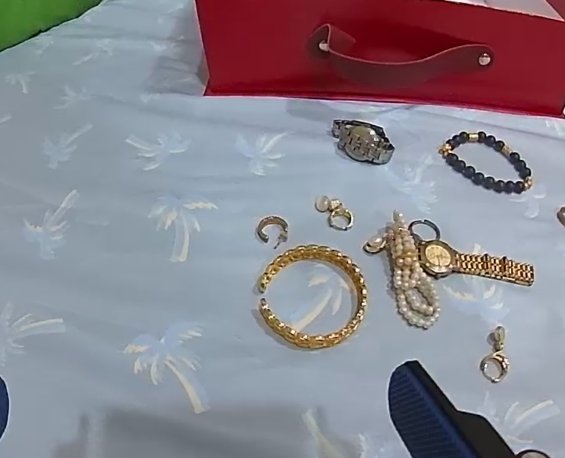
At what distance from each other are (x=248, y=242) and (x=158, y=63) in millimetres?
246

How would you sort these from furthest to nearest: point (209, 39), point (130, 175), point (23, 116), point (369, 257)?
point (23, 116)
point (209, 39)
point (130, 175)
point (369, 257)

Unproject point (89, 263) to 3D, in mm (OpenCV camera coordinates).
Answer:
(-114, 21, 261)

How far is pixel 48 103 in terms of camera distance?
38.5 centimetres

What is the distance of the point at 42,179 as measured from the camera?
0.312 metres

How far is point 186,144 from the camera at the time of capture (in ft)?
1.095

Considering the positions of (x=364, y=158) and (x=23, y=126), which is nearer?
(x=364, y=158)

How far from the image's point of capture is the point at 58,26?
20.28 inches

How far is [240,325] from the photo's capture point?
23.5cm

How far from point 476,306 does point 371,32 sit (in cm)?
20.9

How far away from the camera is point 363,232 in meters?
0.276

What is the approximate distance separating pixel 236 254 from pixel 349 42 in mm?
182

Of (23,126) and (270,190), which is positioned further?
(23,126)

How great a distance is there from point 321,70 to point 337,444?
0.274m

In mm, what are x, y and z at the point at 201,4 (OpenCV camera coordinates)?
(-55, -168, 317)

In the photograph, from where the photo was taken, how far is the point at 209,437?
195 millimetres

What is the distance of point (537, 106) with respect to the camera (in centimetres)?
36.0

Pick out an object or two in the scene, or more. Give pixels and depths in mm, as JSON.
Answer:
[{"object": "red box", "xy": [390, 60], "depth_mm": 345}, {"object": "bed", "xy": [42, 209], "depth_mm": 290}]
